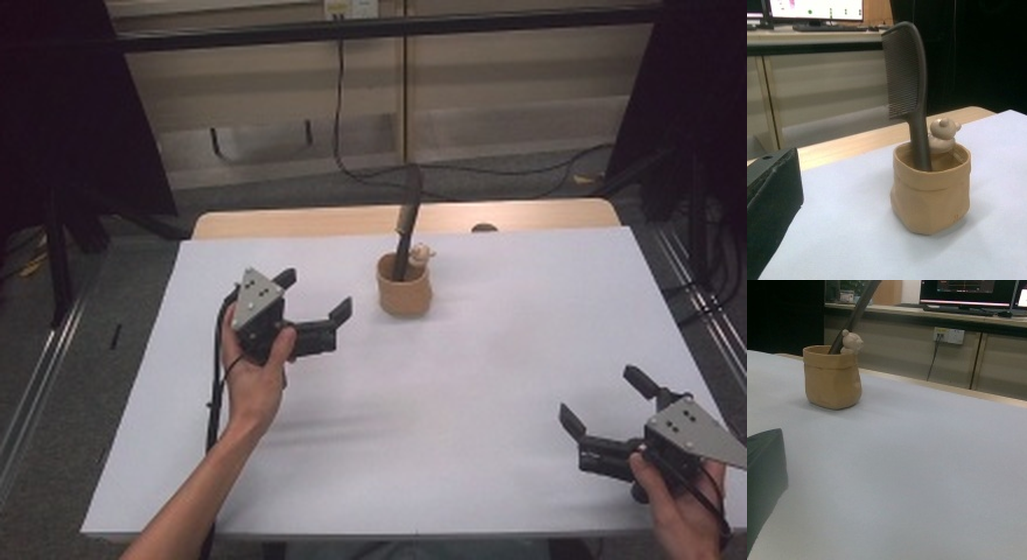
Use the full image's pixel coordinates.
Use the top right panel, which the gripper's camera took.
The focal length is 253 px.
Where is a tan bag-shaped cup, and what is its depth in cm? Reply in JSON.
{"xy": [931, 187], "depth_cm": 22.2}
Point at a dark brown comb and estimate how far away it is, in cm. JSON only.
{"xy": [908, 82], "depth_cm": 26.2}
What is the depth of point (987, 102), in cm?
120.1
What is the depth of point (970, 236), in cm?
25.4
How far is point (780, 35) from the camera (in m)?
1.173
